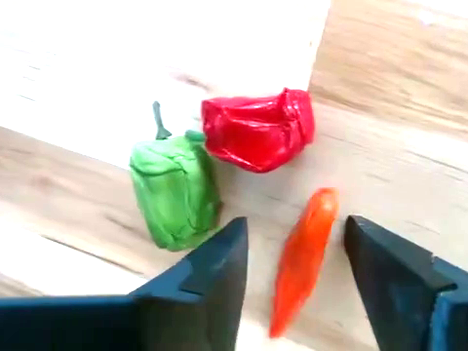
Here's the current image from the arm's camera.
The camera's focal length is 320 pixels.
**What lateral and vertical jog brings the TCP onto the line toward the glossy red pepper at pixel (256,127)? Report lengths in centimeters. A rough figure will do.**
Pointing the fingers straight at the glossy red pepper at pixel (256,127) calls for a shift of 2 centimeters to the left and 4 centimeters up.

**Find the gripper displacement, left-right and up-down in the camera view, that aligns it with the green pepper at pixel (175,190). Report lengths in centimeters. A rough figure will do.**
The alignment correction needed for the green pepper at pixel (175,190) in the end effector's frame is 4 centimeters to the left and 2 centimeters up.

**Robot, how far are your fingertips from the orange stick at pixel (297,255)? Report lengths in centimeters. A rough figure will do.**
The Euclidean distance from the gripper fingertips to the orange stick at pixel (297,255) is 1 centimeter.

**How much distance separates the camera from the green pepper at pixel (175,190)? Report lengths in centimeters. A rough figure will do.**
The z-distance from the camera to the green pepper at pixel (175,190) is 10 centimeters.

